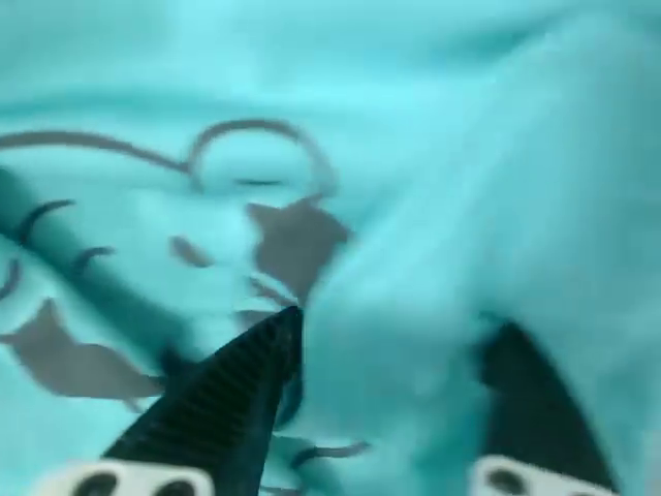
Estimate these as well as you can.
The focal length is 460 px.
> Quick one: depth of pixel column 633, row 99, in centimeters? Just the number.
9.1
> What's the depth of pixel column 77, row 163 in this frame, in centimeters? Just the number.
10.4
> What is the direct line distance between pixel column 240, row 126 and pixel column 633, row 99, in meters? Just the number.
0.079
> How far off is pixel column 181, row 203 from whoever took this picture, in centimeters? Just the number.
10.8
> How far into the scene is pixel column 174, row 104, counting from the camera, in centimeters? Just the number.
9.6
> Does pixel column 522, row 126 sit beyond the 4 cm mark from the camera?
yes
